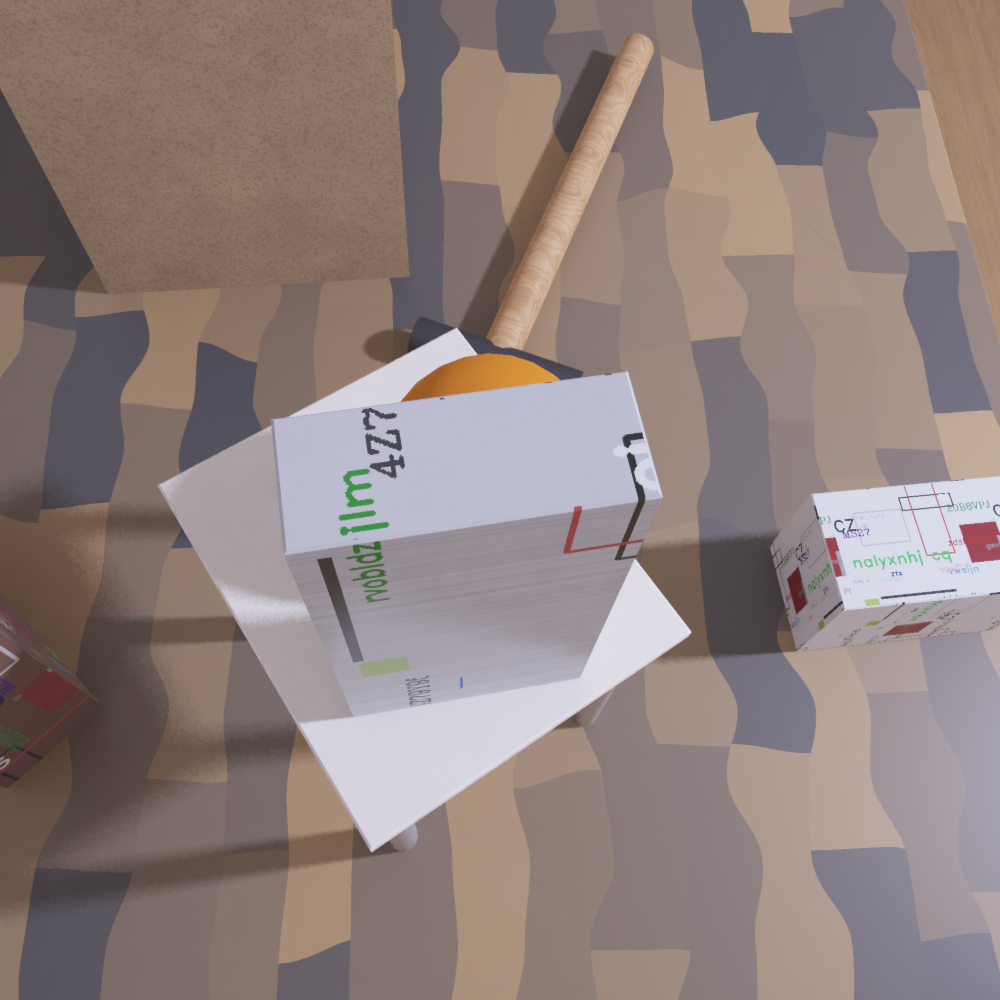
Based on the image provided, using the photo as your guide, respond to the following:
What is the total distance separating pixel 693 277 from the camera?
26.42 inches

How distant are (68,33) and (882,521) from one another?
1.564 ft

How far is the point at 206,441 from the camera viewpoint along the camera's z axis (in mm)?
601

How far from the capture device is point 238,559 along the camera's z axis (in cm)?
38.5

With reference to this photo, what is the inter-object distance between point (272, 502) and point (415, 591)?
16.5 cm

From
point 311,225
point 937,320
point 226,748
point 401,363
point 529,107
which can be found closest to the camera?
point 401,363

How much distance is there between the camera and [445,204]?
2.261 feet

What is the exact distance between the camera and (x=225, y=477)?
0.400 metres

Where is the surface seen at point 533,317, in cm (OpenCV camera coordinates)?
(2.2, -11.9, 63.0)

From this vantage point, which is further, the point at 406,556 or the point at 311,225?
the point at 311,225

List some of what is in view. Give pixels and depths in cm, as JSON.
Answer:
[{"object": "hammer", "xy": [557, 220], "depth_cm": 65.5}]

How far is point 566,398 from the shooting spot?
0.762ft

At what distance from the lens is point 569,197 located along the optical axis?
0.664m

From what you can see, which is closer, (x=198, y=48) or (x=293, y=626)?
(x=293, y=626)

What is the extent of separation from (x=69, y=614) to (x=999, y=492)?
0.521 metres

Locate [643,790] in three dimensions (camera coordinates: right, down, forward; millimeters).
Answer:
(78, 157, 523)

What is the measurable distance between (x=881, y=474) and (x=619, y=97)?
332 mm

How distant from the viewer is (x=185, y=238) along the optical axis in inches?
23.76
